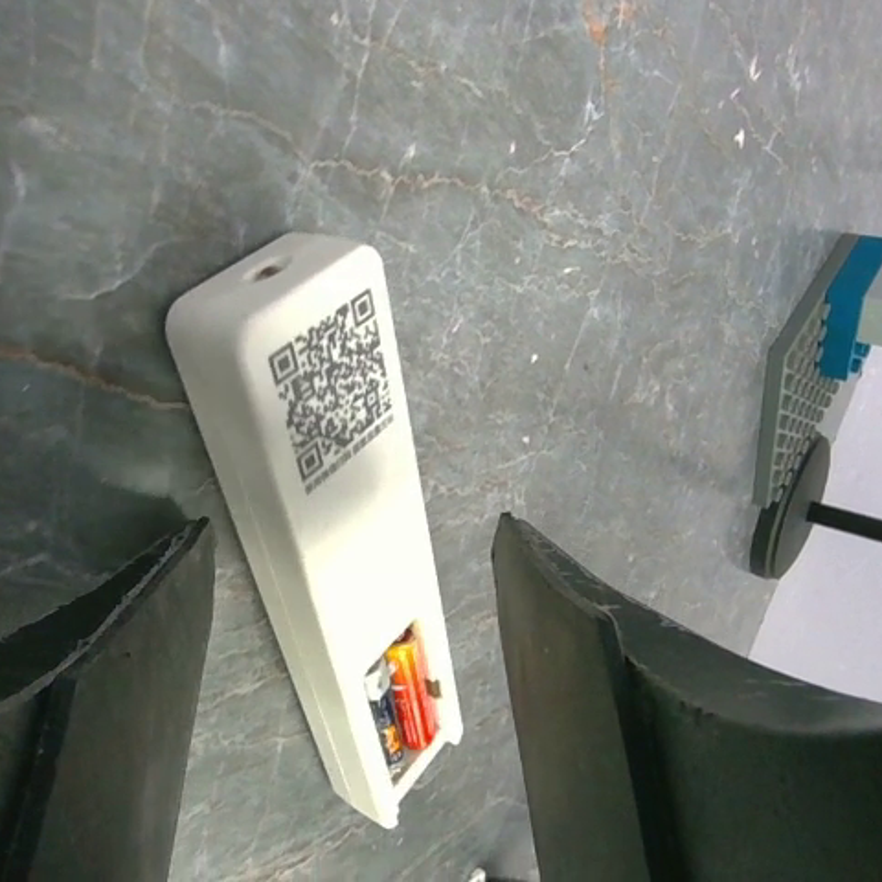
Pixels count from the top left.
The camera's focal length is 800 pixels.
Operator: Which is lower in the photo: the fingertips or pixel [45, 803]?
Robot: pixel [45, 803]
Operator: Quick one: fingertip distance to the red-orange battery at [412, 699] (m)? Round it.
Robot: approximately 0.06 m
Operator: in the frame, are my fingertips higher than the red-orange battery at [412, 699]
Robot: yes
